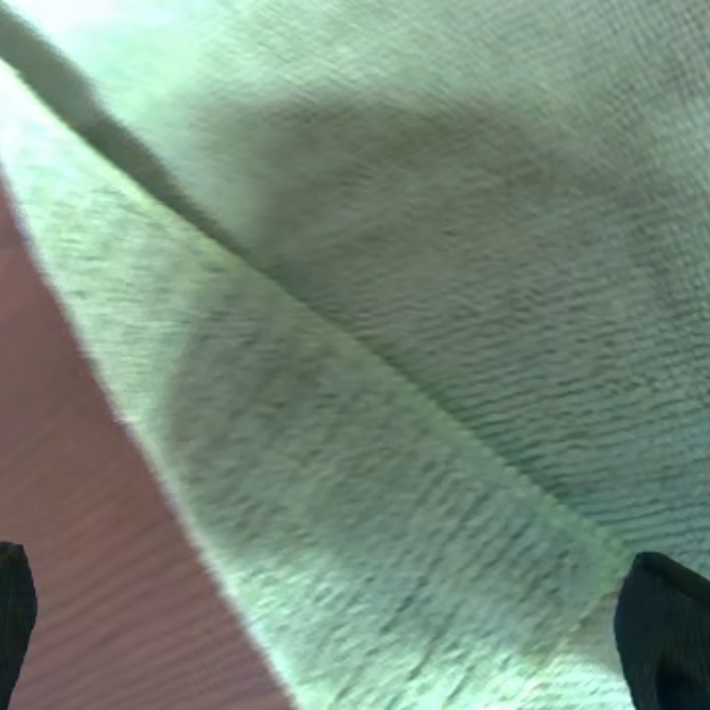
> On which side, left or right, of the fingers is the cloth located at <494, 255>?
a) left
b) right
b) right
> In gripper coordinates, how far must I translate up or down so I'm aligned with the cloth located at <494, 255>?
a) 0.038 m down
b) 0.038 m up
b) 0.038 m up
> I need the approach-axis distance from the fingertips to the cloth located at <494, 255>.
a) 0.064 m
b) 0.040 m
b) 0.040 m
